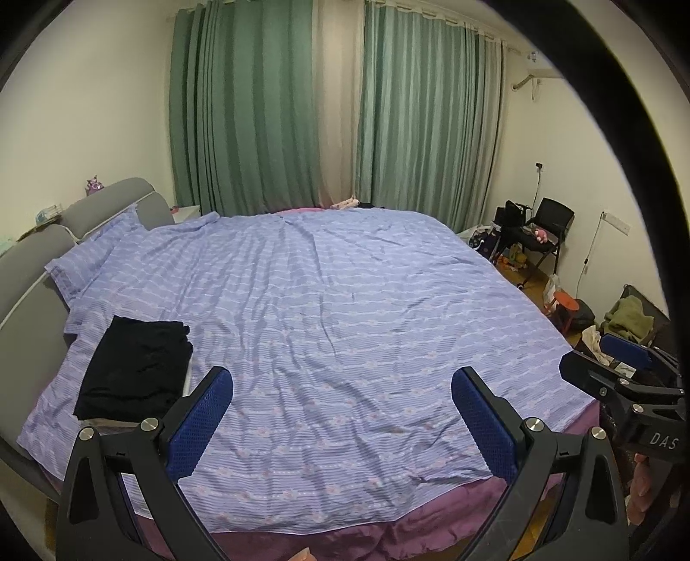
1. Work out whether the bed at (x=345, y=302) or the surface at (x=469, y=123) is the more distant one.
The surface at (x=469, y=123).
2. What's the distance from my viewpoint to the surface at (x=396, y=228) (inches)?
59.7 inches.
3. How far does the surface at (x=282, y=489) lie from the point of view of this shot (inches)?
15.4 inches.
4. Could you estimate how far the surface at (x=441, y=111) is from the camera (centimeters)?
206.0 centimeters.
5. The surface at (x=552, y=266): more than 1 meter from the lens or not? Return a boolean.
True
